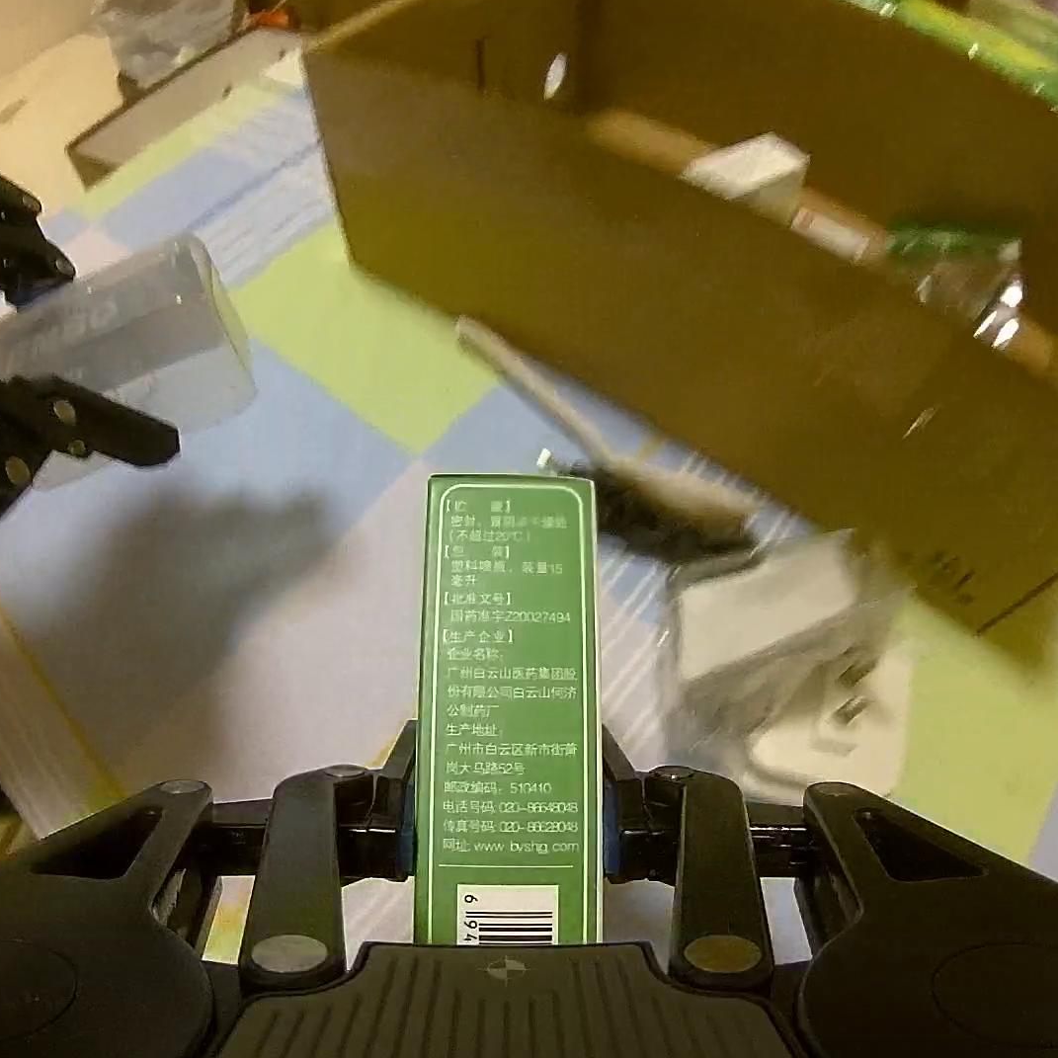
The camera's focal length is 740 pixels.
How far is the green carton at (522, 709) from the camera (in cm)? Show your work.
True span ≈ 2.6 cm
Endpoints: (418, 709), (598, 709)
Span in pixels = 598 − 418 = 180 px
Depth = focal length × true span / span in pixels = 740 × 2.6 / 180 = 10.7 cm
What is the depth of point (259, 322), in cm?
32.4
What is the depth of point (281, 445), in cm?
29.3
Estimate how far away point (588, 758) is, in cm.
10.2
